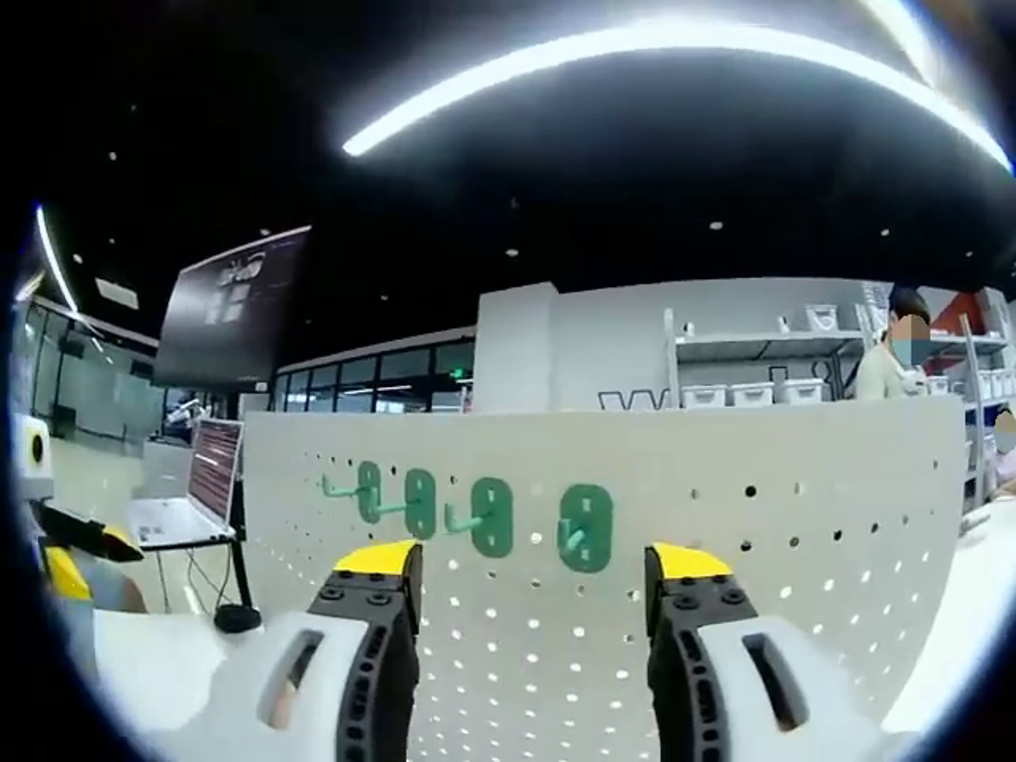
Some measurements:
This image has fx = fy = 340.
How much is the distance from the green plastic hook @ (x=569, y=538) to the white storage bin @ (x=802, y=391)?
2210 mm

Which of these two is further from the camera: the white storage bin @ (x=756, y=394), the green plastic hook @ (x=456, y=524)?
the white storage bin

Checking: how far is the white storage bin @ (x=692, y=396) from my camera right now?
1847 mm

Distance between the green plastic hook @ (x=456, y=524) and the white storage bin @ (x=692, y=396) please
1969 mm

